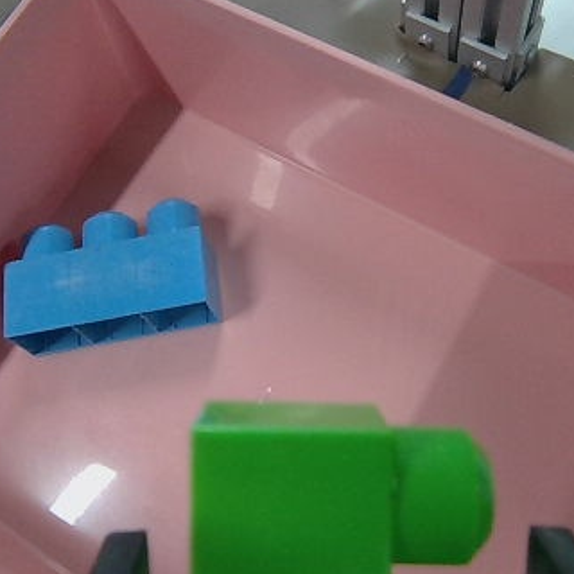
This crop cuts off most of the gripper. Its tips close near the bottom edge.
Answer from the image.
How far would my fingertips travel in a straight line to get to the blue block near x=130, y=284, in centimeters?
22.8
